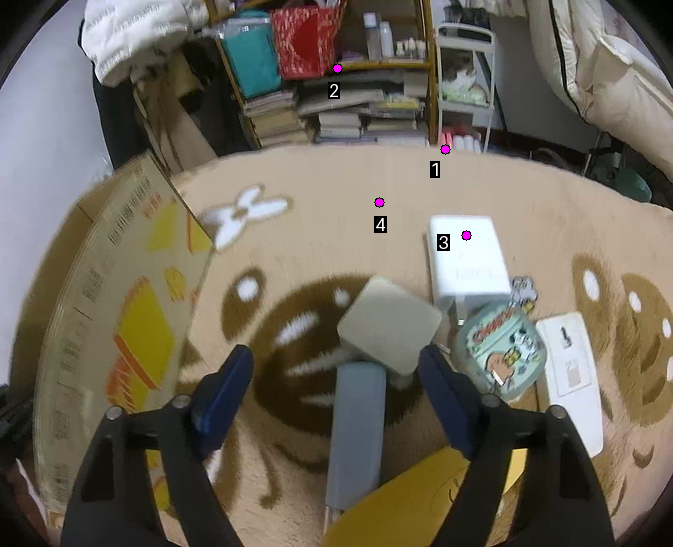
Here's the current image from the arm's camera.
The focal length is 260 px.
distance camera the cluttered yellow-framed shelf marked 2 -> approx. 0.624 metres
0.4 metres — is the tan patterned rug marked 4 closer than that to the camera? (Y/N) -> Y
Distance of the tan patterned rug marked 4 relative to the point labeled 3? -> approx. 0.090 metres
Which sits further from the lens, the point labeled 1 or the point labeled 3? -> the point labeled 1
